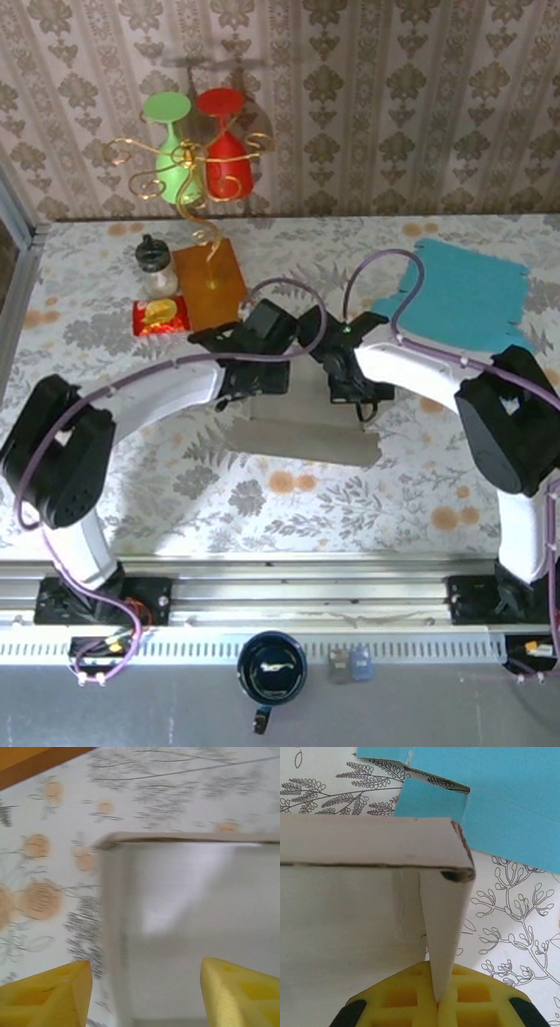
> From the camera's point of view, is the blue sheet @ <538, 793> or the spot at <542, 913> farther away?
The spot at <542, 913>
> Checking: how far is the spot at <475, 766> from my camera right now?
10.5 centimetres
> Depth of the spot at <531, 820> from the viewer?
11.5 centimetres
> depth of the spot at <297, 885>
10.6 centimetres
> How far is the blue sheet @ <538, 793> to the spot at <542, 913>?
7.2 centimetres
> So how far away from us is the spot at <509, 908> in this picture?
13.5 centimetres
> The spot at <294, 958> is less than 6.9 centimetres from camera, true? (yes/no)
No
